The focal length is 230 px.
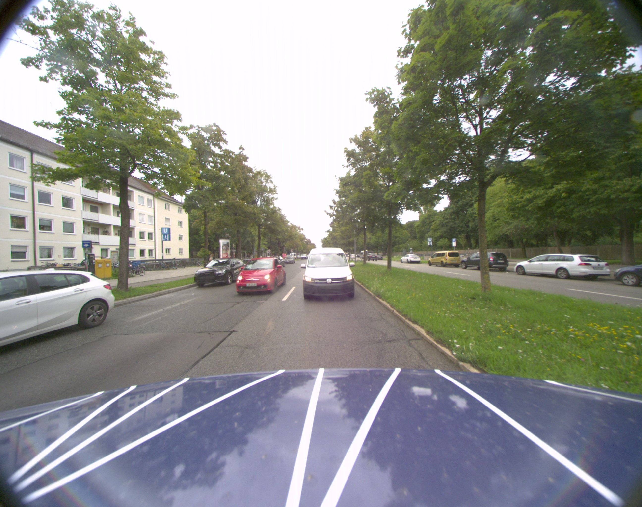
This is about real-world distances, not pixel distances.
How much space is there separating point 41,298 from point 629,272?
2021 centimetres

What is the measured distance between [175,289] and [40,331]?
757 cm

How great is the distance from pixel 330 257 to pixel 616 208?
66.2 feet

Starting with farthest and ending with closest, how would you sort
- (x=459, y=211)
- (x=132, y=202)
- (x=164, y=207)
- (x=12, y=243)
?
(x=459, y=211) > (x=164, y=207) > (x=132, y=202) > (x=12, y=243)

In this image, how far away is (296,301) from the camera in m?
8.08

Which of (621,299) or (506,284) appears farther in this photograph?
(506,284)

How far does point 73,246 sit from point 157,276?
18530mm

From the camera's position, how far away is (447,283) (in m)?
10.3

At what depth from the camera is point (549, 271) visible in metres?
13.7

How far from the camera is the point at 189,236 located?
51.2 m

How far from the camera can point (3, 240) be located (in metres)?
20.7

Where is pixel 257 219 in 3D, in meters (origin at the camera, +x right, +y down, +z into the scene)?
(-6.77, -3.80, 23.64)

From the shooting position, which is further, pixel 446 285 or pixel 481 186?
pixel 446 285

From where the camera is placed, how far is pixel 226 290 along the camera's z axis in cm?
1183

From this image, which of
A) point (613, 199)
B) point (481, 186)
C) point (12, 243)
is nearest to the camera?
point (481, 186)

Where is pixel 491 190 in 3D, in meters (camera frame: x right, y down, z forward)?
(4.23, -1.64, 5.63)

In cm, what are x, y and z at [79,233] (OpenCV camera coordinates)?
(-2946, -276, 2731)

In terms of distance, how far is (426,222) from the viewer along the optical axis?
261 feet

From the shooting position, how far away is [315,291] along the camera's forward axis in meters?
7.19

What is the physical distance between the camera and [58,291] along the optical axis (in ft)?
16.9

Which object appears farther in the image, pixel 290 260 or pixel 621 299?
pixel 290 260

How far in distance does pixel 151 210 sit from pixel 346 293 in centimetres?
4545

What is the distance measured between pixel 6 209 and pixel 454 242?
46327 mm
